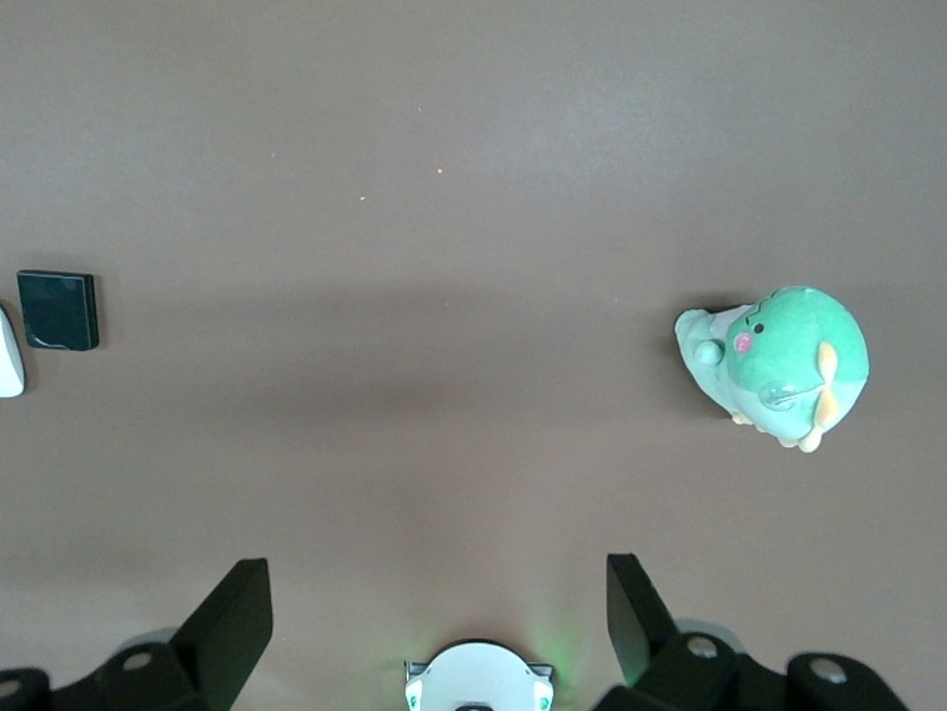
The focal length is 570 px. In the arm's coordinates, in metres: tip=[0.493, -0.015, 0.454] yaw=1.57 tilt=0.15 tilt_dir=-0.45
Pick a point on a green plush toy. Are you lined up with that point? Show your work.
Green plush toy: pixel (780, 362)
Where the gripper would land: (490, 306)
Error right in the picture ~ 0.227 m
Error up in the picture ~ -0.017 m
Picture right, in the arm's axes = (cos(yaw), sin(yaw)) = (cos(1.57), sin(1.57)) = (0.001, 1.000)
Picture up, in the arm's axes = (-sin(yaw), cos(yaw)) = (-1.000, 0.001)
Move = error right * picture right + error up * picture up = 0.227 * (0.001, 1.000) + (-0.017) * (-1.000, 0.001) = (0.017, 0.227) m
Target = tip + move = (0.493, -0.015) + (0.017, 0.227) = (0.510, 0.212) m
Distance to move = sqrt(0.017**2 + 0.227**2) = 0.228 m
Lined up (within 0.02 m)? 0.228 >= 0.02, so no
